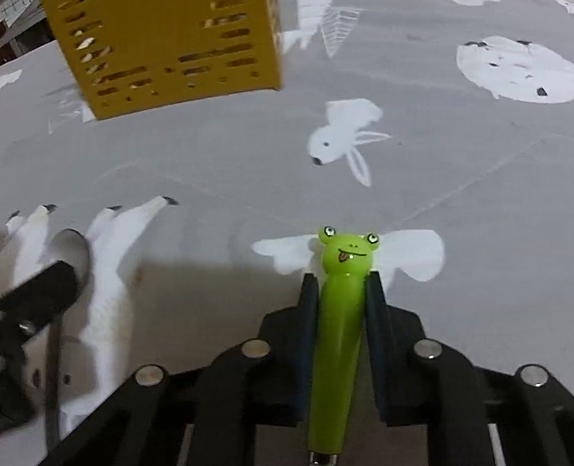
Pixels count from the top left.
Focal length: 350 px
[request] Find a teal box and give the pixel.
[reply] No teal box in view.
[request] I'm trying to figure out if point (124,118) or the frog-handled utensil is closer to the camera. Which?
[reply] frog-handled utensil
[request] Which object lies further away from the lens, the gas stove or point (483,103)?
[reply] Not in this picture.
